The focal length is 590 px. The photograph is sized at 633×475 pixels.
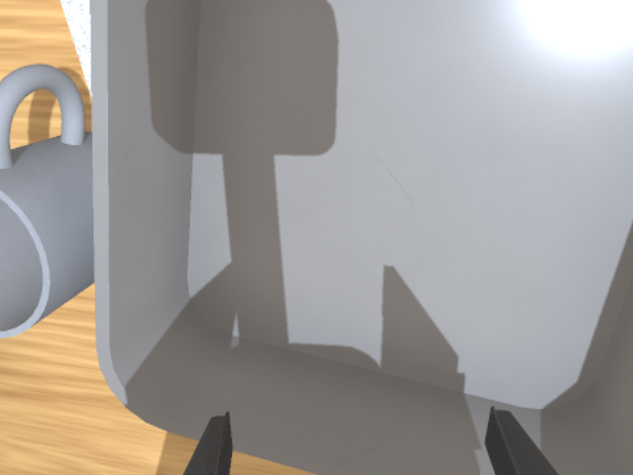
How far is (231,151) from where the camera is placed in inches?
10.81

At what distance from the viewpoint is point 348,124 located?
0.257m

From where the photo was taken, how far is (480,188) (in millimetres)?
253

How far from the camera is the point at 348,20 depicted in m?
0.243

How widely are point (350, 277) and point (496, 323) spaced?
0.070 metres

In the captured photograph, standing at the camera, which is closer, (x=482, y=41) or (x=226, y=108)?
(x=482, y=41)

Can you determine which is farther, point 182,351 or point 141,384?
point 182,351

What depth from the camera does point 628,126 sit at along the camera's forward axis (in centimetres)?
23.1

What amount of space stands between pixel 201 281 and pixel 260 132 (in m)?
0.085

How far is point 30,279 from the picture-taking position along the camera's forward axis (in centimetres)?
28.4

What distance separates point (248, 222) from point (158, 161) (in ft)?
0.182

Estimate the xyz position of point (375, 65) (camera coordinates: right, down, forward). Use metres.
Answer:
(0.024, -0.071, 0.246)

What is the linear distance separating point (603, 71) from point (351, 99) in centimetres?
9.8

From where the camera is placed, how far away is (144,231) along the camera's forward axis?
24.8 cm

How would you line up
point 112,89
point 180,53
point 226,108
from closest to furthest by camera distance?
1. point 112,89
2. point 180,53
3. point 226,108

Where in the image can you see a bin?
(416, 224)

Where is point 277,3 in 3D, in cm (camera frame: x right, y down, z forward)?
(-1.6, -9.8, 24.7)

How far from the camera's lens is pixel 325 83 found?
0.833 feet
